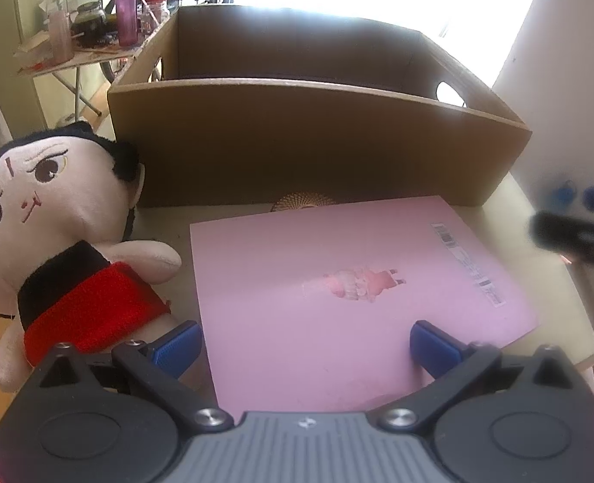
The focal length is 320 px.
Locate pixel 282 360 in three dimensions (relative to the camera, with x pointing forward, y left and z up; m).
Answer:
(0.134, 0.007, -0.052)

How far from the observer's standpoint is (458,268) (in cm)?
18.3

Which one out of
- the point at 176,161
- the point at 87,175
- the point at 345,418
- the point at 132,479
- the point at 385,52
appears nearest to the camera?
the point at 132,479

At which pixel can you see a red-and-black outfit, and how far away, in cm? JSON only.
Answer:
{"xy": [94, 305], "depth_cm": 14.1}

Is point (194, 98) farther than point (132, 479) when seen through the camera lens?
Yes

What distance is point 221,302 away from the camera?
5.88 inches

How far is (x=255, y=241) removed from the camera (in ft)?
0.59

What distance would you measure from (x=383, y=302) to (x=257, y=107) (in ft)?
0.50

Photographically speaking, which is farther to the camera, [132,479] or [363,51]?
[363,51]

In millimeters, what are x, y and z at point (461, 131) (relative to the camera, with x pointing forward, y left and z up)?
(240, -142, 97)

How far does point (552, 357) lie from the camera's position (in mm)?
70

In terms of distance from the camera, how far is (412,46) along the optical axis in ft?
1.37

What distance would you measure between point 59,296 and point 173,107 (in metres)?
0.14

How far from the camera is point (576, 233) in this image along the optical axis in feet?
0.42

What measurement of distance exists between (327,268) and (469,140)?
190 millimetres

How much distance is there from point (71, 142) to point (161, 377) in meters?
0.18

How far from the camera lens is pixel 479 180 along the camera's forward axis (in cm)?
28.7

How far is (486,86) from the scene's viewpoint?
0.979ft

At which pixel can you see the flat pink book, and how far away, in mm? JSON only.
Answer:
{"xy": [346, 294], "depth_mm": 161}
